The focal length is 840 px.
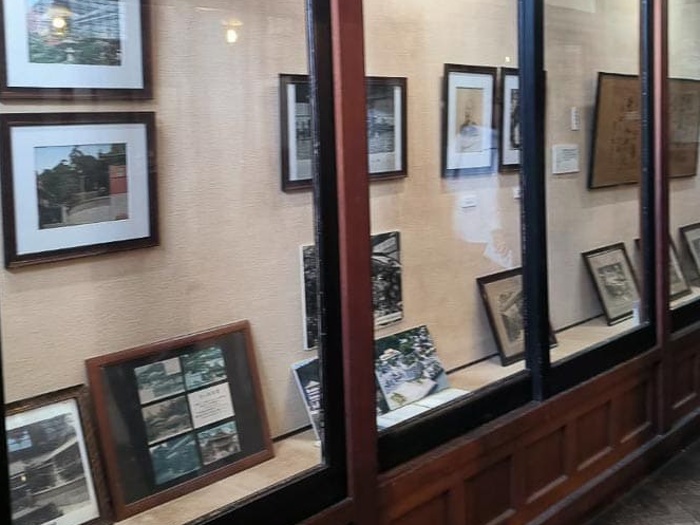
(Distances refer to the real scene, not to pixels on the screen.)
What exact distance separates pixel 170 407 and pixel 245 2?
1.17 m

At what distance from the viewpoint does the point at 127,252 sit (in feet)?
7.51

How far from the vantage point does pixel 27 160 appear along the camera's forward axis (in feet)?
6.58

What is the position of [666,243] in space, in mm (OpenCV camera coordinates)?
(1498, -92, 3925)

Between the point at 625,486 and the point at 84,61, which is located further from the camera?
the point at 625,486

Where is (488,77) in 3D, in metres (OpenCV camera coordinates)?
(0.56, -0.75, 3.32)

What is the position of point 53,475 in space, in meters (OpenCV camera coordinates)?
(-0.71, 0.51, 2.07)

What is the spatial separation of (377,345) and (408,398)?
21 centimetres

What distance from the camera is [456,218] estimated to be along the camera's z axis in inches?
130

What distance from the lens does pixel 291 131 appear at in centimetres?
245

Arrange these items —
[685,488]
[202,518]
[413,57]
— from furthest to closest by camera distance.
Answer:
[685,488] > [413,57] > [202,518]

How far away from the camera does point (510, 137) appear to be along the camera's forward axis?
11.0ft

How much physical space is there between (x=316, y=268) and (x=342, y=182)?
259mm

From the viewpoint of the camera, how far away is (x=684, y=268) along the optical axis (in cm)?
444

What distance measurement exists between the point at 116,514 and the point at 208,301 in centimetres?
63

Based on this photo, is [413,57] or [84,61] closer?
[84,61]

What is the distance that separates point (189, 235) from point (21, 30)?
2.37 ft

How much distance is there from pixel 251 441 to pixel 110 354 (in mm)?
494

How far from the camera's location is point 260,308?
8.50 feet

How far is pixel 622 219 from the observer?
389 centimetres

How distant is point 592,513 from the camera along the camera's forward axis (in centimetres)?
353

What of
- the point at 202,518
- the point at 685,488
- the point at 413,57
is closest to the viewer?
the point at 202,518

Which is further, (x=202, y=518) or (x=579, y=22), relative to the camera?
(x=579, y=22)
